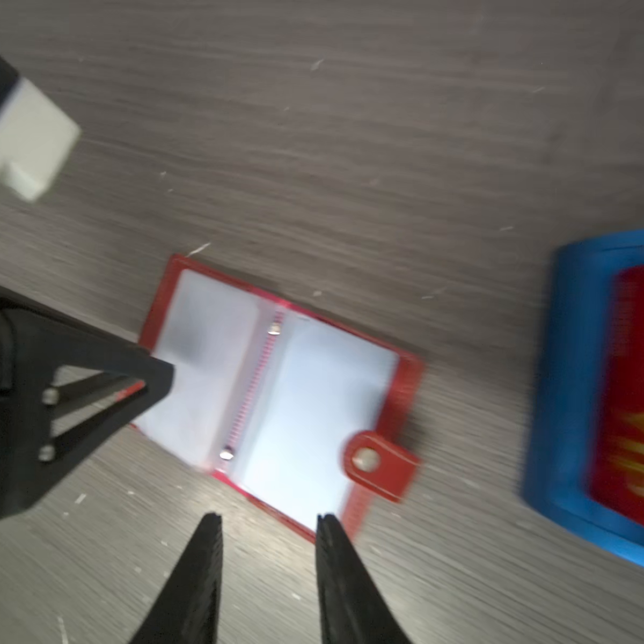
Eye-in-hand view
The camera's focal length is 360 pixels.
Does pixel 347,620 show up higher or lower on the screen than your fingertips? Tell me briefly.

Pixel 347,620 is lower in the photo.

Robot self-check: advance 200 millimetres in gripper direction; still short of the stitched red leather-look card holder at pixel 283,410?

No.

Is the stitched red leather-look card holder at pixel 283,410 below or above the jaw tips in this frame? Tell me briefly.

The stitched red leather-look card holder at pixel 283,410 appears above the jaw tips in the frame.

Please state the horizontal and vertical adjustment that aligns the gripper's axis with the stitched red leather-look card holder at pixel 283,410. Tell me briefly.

Go 7 millimetres right and 37 millimetres down.

